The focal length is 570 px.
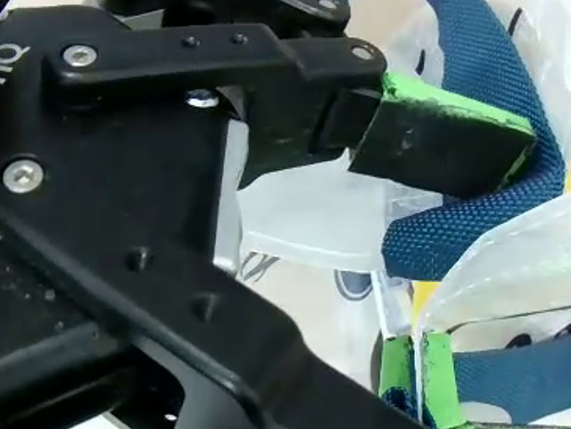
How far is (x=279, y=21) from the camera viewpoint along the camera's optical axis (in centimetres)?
13.2

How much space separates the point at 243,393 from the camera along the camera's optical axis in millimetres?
67

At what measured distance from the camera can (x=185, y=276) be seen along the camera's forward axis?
7.5 centimetres

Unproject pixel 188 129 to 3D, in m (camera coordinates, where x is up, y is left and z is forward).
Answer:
(0.015, 0.017, 0.096)

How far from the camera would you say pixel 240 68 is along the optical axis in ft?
0.335

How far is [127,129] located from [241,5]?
0.053 metres

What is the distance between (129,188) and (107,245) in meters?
0.013

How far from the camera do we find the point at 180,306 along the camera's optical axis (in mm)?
72

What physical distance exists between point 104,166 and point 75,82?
0.016m

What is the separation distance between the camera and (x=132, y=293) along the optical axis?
7.1 cm

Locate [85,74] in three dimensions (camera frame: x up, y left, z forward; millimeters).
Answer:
(24, 34, 90)

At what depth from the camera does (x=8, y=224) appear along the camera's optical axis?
2.94 inches

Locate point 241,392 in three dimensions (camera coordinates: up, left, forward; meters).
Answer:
(-0.021, 0.005, 0.067)

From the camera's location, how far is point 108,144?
9.0 cm

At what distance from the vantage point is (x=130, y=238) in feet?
0.251

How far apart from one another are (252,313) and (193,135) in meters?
0.037
